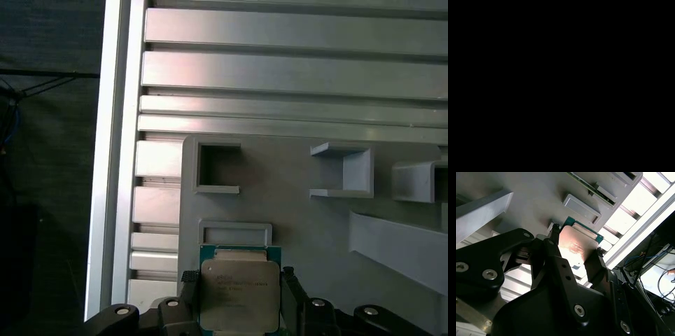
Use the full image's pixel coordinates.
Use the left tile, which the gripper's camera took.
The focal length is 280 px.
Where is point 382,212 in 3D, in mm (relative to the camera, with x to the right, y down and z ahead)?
(133, 35, 230)

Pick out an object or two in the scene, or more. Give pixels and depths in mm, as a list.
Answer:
- cpu [234, 298]: 147 mm
- grey fixture plate [294, 230]: 230 mm

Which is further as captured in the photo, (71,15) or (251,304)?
(71,15)

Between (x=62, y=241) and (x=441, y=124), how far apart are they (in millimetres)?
1228

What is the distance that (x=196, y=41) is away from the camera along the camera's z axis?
245 mm

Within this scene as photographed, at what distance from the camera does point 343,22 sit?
24.4 centimetres

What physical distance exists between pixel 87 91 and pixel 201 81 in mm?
1062

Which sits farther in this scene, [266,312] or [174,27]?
[174,27]

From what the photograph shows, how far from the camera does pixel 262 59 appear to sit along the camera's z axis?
0.24 meters

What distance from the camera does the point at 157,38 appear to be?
24.6 centimetres

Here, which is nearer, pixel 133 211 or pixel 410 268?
pixel 410 268

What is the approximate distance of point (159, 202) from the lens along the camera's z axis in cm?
24.0

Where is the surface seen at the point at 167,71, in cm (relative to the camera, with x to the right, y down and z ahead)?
(-4.9, -8.8, 24.5)

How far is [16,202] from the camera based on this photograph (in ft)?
3.62

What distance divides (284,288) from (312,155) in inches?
4.90

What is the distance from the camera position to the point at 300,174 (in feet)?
0.76

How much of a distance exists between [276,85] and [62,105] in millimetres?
1148

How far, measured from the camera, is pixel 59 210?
110.0 cm
